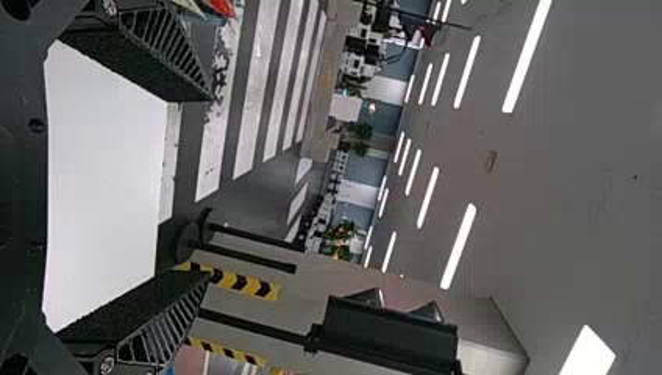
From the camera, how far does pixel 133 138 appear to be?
585mm

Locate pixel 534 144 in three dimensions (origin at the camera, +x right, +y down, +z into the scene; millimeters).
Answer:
(1885, -384, 3117)

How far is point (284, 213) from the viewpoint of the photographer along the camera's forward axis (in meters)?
6.79

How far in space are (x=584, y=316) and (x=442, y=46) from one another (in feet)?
28.51

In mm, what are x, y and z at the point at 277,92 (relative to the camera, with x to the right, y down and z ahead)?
(-652, -1124, 4090)

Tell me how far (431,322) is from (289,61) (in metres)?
3.59

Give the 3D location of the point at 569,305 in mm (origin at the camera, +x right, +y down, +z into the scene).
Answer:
(1544, 777, 2177)

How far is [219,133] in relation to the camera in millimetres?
2749

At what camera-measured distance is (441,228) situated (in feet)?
17.37

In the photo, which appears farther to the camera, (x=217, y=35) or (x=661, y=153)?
(x=217, y=35)

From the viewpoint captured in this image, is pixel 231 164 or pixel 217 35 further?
pixel 231 164

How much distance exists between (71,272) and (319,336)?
1.46m

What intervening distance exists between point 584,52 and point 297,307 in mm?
3055

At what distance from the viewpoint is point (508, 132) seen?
12.340ft

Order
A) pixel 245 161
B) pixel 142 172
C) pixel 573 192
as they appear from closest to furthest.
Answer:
pixel 142 172, pixel 573 192, pixel 245 161

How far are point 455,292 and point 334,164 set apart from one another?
12.66 meters

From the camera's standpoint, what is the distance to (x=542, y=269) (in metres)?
2.54

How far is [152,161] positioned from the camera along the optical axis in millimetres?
654

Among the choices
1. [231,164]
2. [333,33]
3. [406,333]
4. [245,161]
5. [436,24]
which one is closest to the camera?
[406,333]

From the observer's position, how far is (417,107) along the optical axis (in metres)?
11.02

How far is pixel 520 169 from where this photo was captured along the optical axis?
10.687ft

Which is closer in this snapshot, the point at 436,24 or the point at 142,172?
the point at 142,172

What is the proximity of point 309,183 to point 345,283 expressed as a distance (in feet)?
22.54
